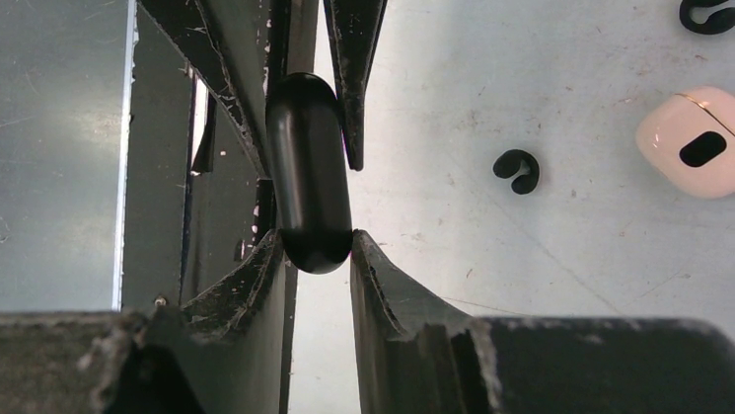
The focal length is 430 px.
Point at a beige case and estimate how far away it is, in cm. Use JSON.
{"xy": [696, 113], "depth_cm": 20.6}
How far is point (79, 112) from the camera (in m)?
0.360
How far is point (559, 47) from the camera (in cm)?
24.4
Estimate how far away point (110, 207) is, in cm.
35.1
